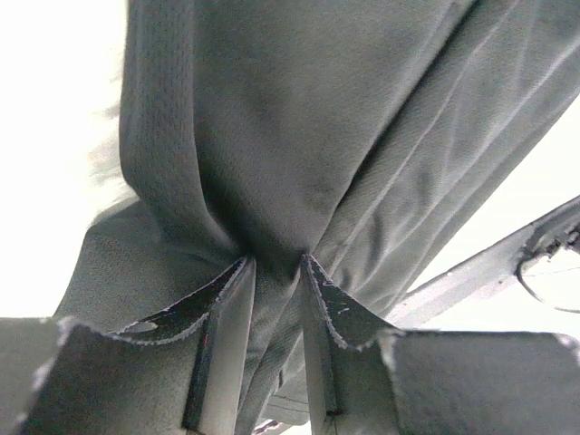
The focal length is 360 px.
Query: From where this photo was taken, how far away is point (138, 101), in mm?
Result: ~86 millimeters.
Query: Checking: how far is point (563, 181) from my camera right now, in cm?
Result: ~29.3 centimeters.
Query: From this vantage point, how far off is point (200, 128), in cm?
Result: ~10.1 centimeters.
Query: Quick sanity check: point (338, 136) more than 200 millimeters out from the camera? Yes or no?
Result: No.
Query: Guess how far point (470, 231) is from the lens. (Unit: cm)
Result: ~25.6 centimeters.
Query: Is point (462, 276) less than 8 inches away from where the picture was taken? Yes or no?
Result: No.
